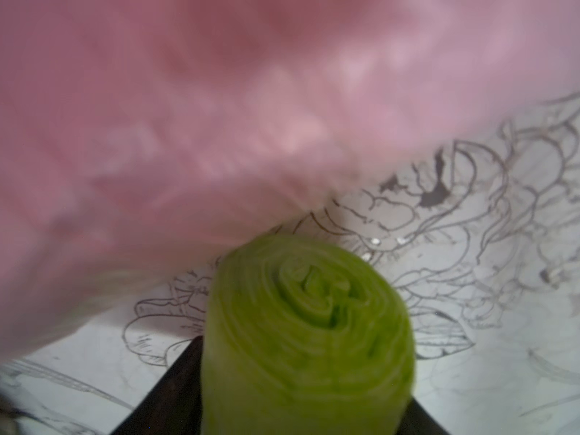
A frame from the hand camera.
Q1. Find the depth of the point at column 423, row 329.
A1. 99 mm

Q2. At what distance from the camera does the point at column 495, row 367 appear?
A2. 110 mm

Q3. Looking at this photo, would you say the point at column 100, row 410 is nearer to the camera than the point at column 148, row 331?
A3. No

